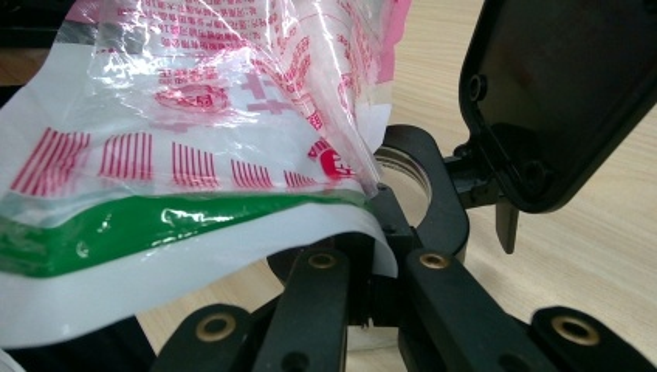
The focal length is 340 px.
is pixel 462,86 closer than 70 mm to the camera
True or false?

False

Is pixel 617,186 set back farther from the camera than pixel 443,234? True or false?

True

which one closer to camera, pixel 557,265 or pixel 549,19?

Pixel 549,19

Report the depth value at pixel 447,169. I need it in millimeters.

135 mm

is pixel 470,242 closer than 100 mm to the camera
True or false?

False

